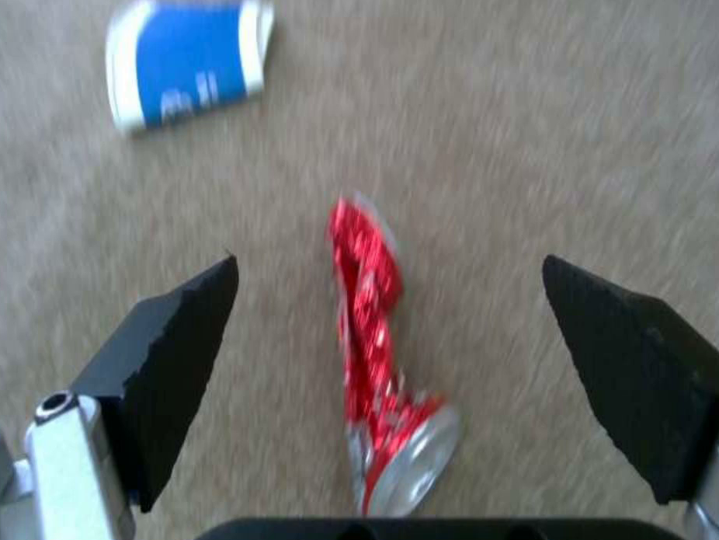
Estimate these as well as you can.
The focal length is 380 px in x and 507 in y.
> which one closer to camera, the crushed red can @ [376, 334] or the surface at [128, 149]?
A) the surface at [128, 149] B) the crushed red can @ [376, 334]
B
> Tell me which of the surface at [468, 502] and the surface at [151, 316] is more distant from the lens.
A) the surface at [151, 316] B) the surface at [468, 502]
B
> Please report the distance between the lens and the surface at [643, 315].
A) 0.03 m B) 0.05 m C) 0.02 m D) 0.09 m
D
> How much distance separates the camera from the surface at [452, 249]?
A) 0.12 m B) 0.38 m C) 0.70 m D) 0.21 m
D
> depth from camera for the surface at [339, 376]
A) 0.19 m B) 0.12 m C) 0.31 m D) 0.07 m
A
> Tell me how far into the scene the surface at [172, 90] sits, measured from the camera.
A) 0.26 m B) 0.58 m
A
